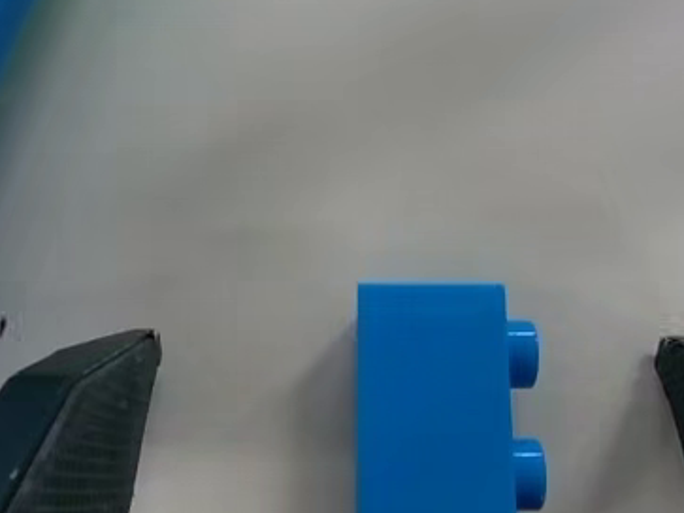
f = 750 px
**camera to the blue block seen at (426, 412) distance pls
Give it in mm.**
~85 millimeters

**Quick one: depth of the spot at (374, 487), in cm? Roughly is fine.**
~8 centimeters

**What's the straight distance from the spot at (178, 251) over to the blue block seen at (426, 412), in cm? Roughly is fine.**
~4 centimeters

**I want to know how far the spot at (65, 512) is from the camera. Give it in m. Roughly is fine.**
~0.07 meters

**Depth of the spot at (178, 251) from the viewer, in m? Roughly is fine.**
~0.11 meters

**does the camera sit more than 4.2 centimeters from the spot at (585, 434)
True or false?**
true

